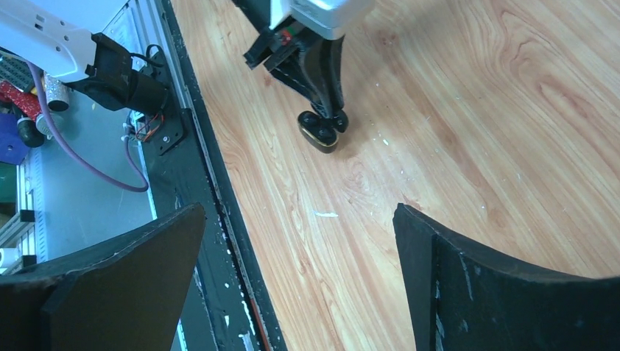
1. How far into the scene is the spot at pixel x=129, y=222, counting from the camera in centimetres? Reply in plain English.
The scene depth at the spot at pixel x=129, y=222 is 54.1 centimeters.
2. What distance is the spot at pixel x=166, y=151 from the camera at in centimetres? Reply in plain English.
The distance between the camera and the spot at pixel x=166, y=151 comes out to 52.3 centimeters.
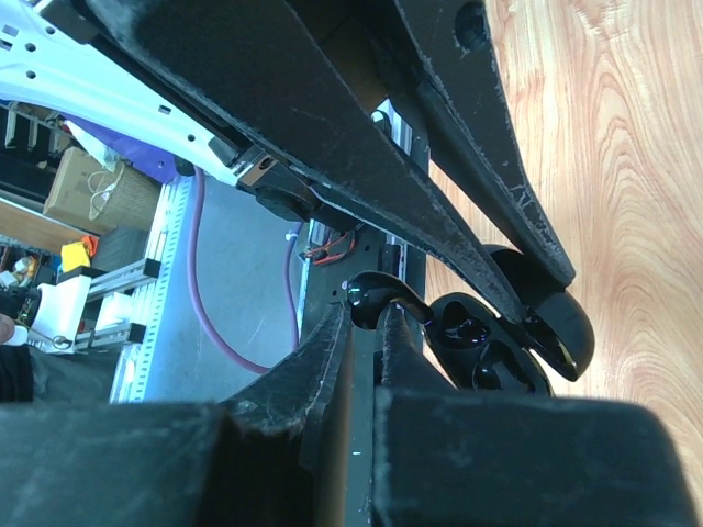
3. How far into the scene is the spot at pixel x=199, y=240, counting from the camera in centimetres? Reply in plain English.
The scene depth at the spot at pixel x=199, y=240 is 74.3 centimeters.
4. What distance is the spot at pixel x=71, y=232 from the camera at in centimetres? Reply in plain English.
The distance between the camera and the spot at pixel x=71, y=232 comes out to 346.9 centimeters.
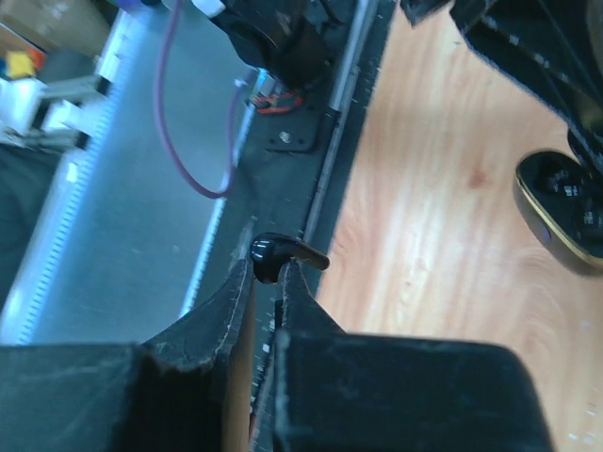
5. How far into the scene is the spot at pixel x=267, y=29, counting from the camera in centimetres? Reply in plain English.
The scene depth at the spot at pixel x=267, y=29 is 35.1 centimeters.
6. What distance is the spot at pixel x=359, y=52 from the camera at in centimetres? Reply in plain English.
The distance between the camera and the spot at pixel x=359, y=52 comes out to 44.1 centimeters.
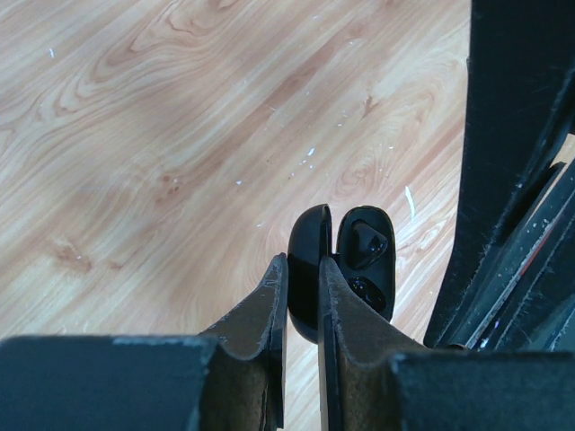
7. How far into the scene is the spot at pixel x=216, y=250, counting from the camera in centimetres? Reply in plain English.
The scene depth at the spot at pixel x=216, y=250 is 32.4 centimeters.
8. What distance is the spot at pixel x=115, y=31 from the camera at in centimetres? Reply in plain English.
The distance between the camera and the spot at pixel x=115, y=31 comes out to 32.3 centimeters.
